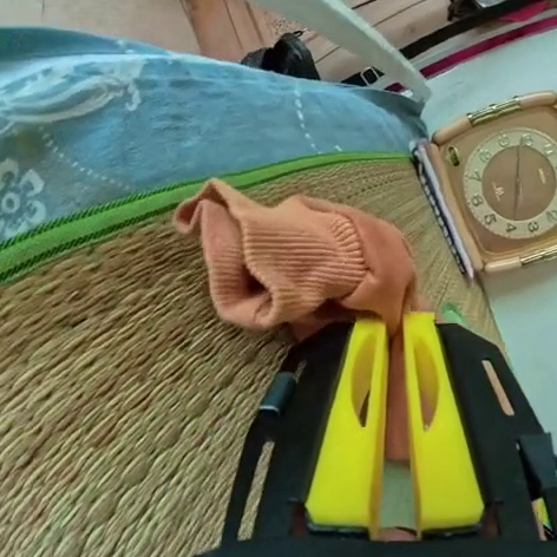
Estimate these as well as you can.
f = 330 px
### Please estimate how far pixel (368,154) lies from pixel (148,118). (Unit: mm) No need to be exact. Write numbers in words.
four hundred thirty-nine millimetres

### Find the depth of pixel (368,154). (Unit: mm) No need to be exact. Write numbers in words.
five hundred ninety-two millimetres

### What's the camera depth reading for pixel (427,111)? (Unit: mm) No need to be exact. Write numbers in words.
nine hundred one millimetres

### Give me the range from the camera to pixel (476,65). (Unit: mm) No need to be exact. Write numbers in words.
seven hundred sixty-seven millimetres

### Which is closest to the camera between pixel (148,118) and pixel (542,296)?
pixel (148,118)

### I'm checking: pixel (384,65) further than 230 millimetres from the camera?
yes

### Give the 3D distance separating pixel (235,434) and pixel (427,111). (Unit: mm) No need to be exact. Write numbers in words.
one thousand thirty-seven millimetres

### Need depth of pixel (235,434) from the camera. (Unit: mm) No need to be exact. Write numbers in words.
two hundred thirty-five millimetres

